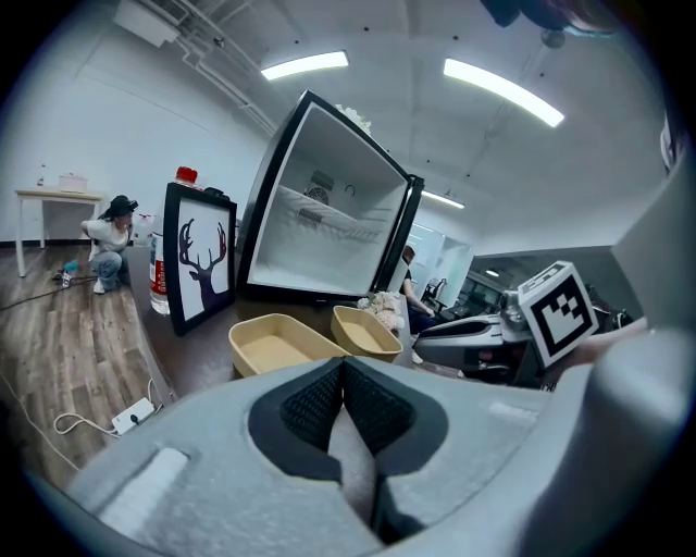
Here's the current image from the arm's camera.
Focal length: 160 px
In camera coordinates, the spot at 314,353 has a depth of 24.5 cm.
From the viewpoint of this photo, the spot at 334,164 is 49.5 cm away.
A string stretched from the spot at 314,353 to the spot at 213,160 would measure 357.5 cm.
The spot at 199,239 and the spot at 472,230 are 576.2 cm apart.
Straight-line distance, the spot at 439,196 to the spot at 334,164: 402.9 cm.
The estimated depth of the spot at 213,160 from the camera is 205.7 cm.
The depth of the spot at 472,230 is 407.4 cm.
